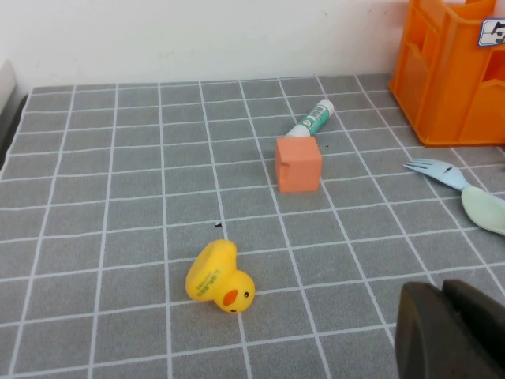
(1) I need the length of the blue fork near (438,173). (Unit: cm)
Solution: 5.9 centimetres
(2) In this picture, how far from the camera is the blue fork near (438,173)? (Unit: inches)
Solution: 17.9 inches
